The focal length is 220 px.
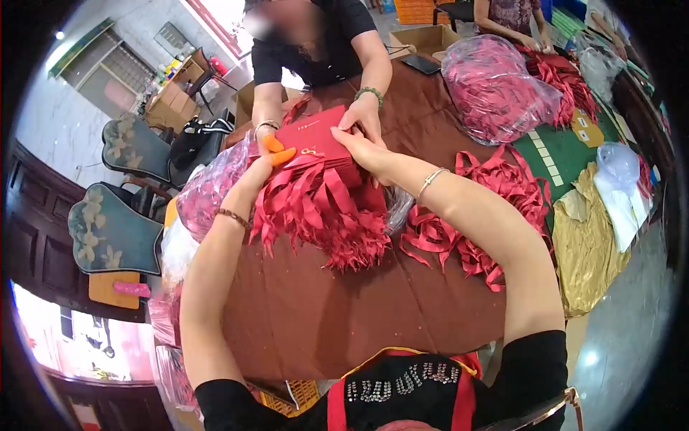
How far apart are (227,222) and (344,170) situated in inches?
7.03

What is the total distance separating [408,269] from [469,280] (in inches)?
5.54

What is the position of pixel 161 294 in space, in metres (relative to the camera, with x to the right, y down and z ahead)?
(-0.721, 0.296, 0.603)

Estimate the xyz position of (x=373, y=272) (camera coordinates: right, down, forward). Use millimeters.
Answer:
(66, 122, 491)

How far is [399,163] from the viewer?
26.6 cm

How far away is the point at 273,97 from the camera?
0.559 m

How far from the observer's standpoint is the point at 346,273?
1.654 feet

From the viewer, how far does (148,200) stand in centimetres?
173.4

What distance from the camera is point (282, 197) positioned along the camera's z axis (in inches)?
12.07

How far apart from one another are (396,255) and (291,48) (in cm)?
67.9

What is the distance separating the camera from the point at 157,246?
962mm

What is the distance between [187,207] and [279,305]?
42.9 centimetres

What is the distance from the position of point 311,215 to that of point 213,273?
161mm

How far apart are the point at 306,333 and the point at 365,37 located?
0.791 m

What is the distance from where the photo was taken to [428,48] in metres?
1.080

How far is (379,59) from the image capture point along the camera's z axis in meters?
0.448

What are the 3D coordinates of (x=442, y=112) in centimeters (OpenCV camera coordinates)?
(29.3, -31.7, 56.0)

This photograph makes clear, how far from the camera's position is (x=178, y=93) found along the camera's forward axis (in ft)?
7.216
